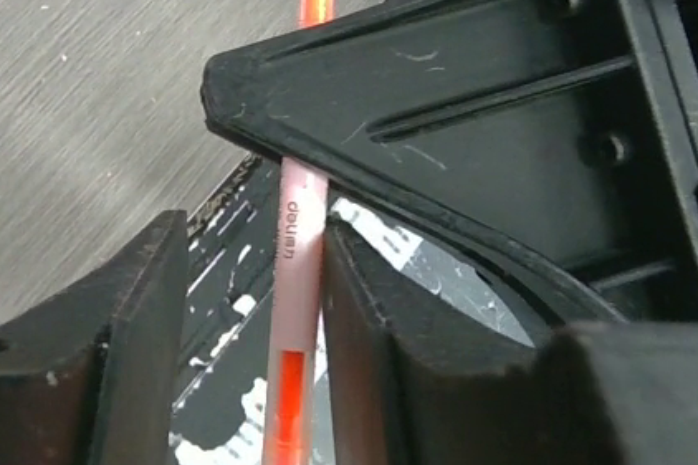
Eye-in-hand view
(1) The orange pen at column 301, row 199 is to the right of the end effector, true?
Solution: Yes.
